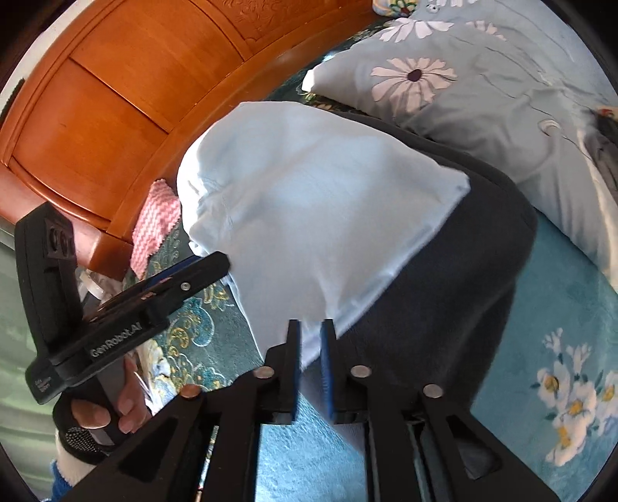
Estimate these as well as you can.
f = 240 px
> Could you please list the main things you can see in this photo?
Folded fabrics, floral bedding, wooden headboard, black grippers, a hand
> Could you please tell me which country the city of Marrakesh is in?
Morocco
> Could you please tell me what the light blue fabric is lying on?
The light blue fabric is lying partly on top of a dark grey cloth on the bed.
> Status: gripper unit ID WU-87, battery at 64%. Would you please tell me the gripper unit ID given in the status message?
WU-87
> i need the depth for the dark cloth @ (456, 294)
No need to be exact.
~12 cm
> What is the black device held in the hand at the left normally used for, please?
Gripping and picking up objects
